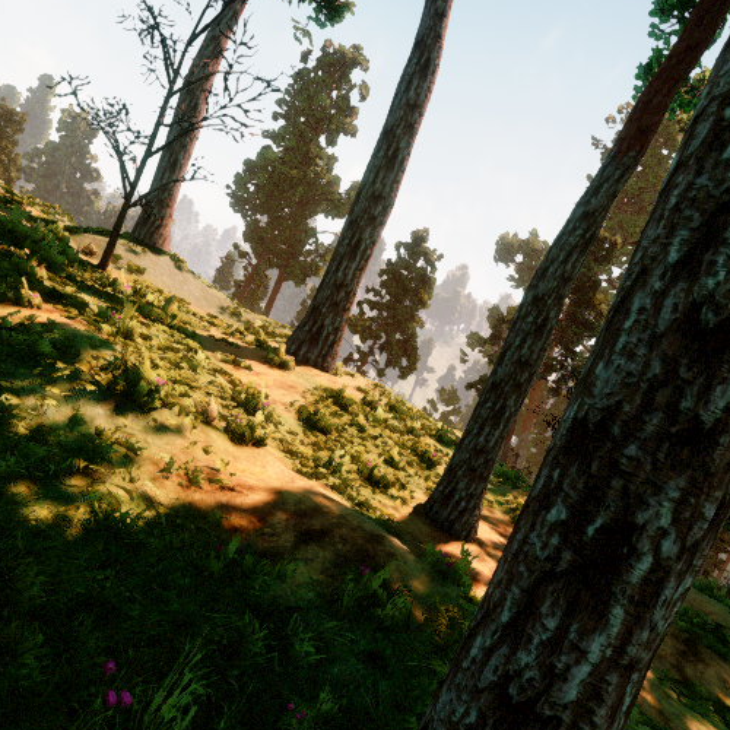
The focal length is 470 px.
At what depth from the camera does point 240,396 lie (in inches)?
262

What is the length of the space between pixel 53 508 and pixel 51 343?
6.73ft

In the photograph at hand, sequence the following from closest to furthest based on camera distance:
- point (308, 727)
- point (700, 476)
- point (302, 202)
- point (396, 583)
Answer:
point (700, 476) → point (308, 727) → point (396, 583) → point (302, 202)

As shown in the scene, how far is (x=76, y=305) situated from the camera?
250 inches

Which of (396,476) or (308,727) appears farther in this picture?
(396,476)

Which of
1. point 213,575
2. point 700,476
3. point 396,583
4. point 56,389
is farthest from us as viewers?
point 56,389

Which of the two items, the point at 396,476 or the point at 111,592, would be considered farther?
the point at 396,476

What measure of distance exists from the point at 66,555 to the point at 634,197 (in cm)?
6875

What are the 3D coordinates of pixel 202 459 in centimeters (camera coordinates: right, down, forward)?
(-156, 90, 448)

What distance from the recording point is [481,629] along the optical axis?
73.8 inches

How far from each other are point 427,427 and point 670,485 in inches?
455

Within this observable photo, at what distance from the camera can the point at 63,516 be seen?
10.3ft

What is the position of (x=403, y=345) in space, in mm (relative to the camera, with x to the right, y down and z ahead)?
(3735, -1889, 44768)

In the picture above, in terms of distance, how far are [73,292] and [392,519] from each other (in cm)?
584

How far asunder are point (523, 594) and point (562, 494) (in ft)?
1.34

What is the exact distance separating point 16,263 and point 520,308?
289 inches

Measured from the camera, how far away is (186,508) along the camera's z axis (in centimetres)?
378

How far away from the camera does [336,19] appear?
1814cm

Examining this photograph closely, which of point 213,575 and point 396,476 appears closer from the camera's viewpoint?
point 213,575

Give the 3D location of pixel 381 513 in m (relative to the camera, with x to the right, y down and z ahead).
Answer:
(0.23, 2.04, 6.43)

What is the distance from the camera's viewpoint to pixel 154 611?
2845mm

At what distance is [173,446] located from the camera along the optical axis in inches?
175

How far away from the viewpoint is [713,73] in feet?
6.06
